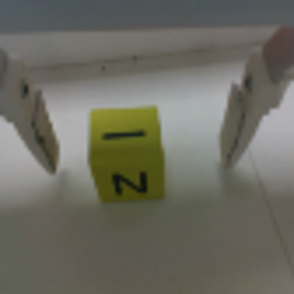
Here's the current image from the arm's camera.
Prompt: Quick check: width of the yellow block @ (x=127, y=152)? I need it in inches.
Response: 1.1 inches

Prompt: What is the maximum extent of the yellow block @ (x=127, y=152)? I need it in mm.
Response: 41 millimetres

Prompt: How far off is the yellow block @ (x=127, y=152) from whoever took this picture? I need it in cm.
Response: 14.9 centimetres

